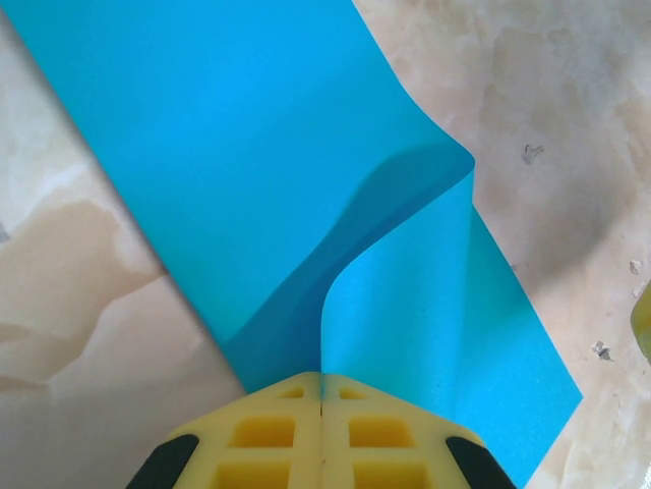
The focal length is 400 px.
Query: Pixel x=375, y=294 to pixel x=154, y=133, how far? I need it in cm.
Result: 6.9 cm
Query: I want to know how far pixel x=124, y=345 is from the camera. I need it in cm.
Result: 8.5 cm
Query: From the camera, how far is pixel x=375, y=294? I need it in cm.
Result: 10.8 cm
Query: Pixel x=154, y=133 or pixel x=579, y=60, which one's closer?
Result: pixel x=154, y=133
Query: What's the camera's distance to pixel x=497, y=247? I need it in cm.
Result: 13.7 cm
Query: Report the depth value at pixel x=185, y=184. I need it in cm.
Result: 9.6 cm
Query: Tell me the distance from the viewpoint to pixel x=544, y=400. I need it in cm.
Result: 13.2 cm
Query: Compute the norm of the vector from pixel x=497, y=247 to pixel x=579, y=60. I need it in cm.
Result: 11.6 cm
